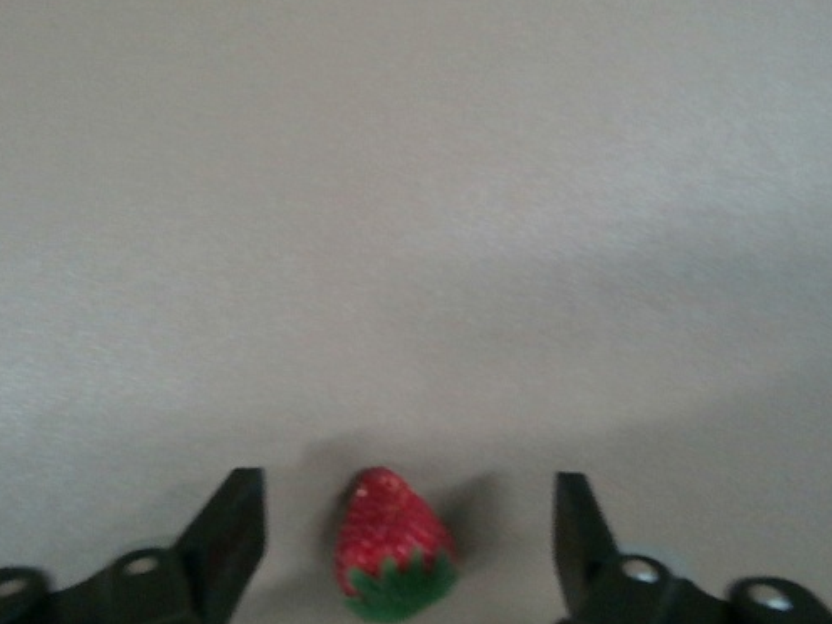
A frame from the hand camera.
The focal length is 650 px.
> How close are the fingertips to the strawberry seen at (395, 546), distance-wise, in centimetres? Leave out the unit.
1.1
